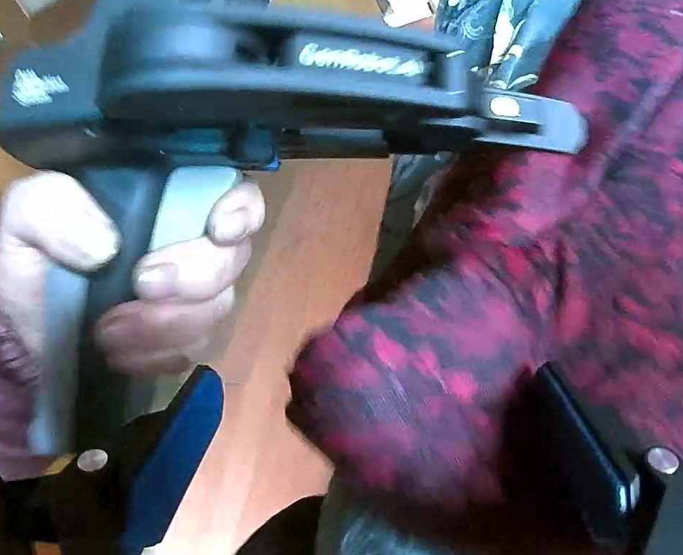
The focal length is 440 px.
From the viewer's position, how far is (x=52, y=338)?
0.369ft

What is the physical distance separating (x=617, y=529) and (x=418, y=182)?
37.3 centimetres

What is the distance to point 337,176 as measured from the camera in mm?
1542

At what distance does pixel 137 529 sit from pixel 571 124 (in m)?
0.167

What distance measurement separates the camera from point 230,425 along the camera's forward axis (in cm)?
105.2

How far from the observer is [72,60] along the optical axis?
3.12 inches

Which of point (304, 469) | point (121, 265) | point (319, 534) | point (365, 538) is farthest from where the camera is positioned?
point (304, 469)

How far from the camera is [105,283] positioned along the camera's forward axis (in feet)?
0.372

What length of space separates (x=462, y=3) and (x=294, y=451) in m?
0.960

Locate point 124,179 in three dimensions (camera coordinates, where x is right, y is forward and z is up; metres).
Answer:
(-0.060, 0.109, 0.026)

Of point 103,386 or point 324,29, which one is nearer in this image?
point 324,29

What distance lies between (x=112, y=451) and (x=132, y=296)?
0.050 metres

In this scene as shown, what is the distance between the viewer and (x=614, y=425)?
0.081 metres

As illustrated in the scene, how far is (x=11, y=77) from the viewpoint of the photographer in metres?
0.078

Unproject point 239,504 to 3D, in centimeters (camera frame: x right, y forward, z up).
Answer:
(-24.0, 90.0, -52.1)

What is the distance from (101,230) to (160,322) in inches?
1.21

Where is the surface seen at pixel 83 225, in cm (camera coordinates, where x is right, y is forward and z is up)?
(-6.7, 10.0, 1.2)

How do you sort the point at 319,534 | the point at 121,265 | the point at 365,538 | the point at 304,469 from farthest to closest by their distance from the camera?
the point at 304,469 → the point at 319,534 → the point at 365,538 → the point at 121,265

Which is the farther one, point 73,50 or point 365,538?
point 365,538

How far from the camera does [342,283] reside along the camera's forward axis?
117.8 centimetres

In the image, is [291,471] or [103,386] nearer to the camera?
[103,386]

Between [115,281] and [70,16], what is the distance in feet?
6.558

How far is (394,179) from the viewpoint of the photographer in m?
0.450
